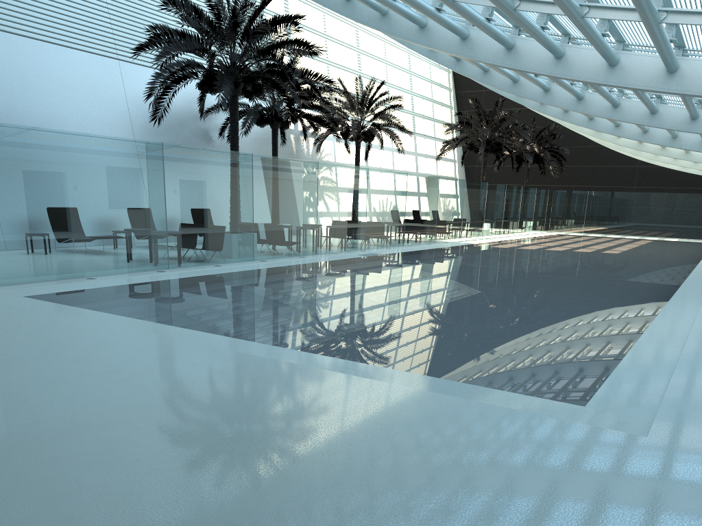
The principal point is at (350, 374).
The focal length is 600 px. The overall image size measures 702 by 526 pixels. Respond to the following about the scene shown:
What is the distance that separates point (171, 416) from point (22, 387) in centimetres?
154

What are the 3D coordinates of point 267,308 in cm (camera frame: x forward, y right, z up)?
(932, -130, 102)

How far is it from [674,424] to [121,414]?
14.2 feet

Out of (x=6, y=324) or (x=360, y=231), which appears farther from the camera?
(x=360, y=231)

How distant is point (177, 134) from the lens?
21.1m

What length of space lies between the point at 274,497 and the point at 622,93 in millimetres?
16506

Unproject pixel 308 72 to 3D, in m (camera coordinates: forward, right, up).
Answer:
(15.28, -1.08, 7.72)

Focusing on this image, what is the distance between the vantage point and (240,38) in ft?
47.4

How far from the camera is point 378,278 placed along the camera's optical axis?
13386 millimetres

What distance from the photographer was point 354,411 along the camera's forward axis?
4.81 m

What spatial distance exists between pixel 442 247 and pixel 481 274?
8.87m

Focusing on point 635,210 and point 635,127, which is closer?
point 635,127

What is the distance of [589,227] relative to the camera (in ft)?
126

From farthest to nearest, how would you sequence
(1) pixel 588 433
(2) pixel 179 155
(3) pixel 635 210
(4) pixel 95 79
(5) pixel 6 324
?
(3) pixel 635 210, (4) pixel 95 79, (2) pixel 179 155, (5) pixel 6 324, (1) pixel 588 433

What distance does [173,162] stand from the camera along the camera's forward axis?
12.9m

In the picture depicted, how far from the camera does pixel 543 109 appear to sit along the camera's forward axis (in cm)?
2227

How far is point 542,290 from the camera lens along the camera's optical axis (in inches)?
486

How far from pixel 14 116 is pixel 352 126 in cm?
1335

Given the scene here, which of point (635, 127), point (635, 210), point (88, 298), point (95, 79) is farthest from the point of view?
point (635, 210)

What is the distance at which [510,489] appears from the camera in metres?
3.58

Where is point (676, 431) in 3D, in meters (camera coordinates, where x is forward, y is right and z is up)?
(4.62, 2.52, -0.44)

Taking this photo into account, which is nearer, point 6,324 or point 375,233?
point 6,324

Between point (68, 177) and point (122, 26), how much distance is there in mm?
11604
